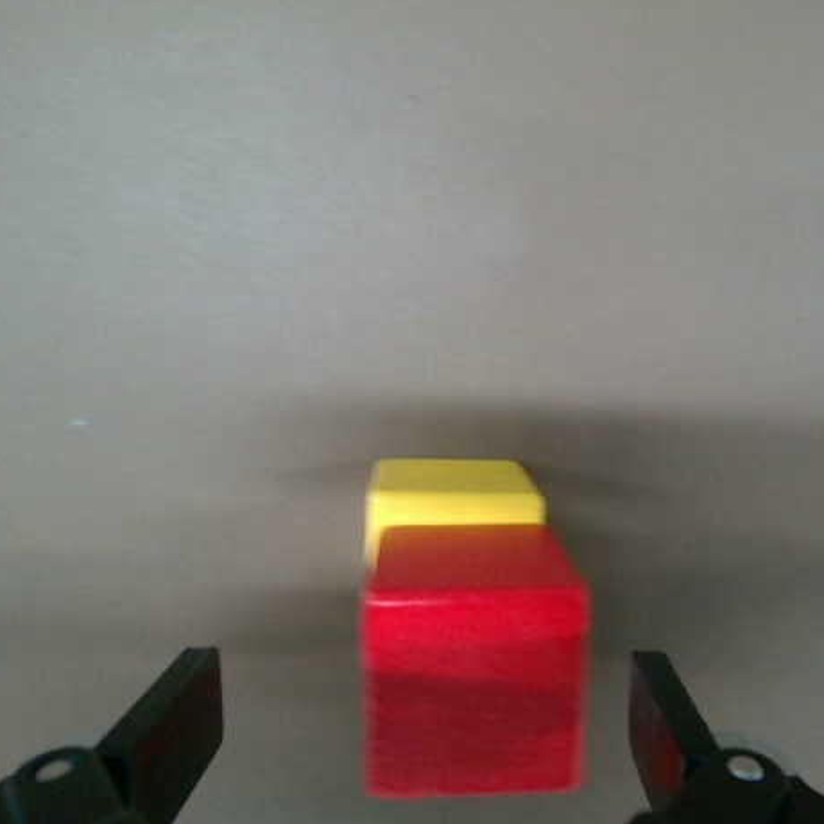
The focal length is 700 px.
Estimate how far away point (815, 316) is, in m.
0.245
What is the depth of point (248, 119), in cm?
22.4
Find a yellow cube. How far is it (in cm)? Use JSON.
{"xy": [412, 489], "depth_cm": 20.3}
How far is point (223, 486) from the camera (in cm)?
23.9
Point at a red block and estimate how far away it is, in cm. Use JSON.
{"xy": [475, 611], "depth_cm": 15.1}
